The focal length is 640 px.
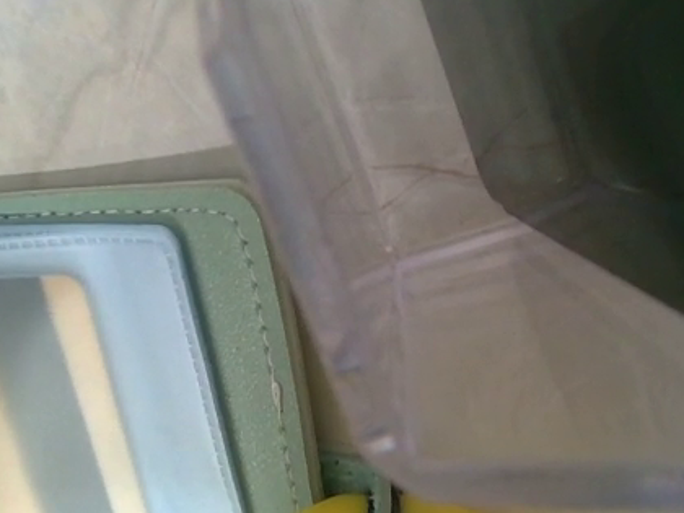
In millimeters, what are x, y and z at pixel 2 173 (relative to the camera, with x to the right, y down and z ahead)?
(-50, -12, 96)

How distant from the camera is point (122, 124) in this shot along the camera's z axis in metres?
0.086

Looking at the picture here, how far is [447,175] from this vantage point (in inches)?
2.85

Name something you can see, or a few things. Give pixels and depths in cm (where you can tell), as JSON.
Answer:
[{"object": "clear plastic box", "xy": [544, 298]}, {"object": "card holder", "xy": [245, 331], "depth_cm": 8.4}]

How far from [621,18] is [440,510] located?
0.060 metres

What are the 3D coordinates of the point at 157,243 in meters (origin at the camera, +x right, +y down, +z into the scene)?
(-0.024, -0.002, 0.084)

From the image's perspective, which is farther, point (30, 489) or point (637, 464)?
point (30, 489)

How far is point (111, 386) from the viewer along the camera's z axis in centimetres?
9.4

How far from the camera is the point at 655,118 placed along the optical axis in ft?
0.206

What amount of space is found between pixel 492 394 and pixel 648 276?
2.3cm

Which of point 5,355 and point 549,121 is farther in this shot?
point 5,355

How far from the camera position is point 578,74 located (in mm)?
64

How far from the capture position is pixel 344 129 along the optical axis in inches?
2.95

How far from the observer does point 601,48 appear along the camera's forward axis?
2.46 inches

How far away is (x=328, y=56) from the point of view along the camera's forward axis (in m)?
0.073

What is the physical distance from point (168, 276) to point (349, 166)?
0.092 ft

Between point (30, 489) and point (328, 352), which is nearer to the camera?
point (328, 352)

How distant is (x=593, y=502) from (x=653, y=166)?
4.3 cm
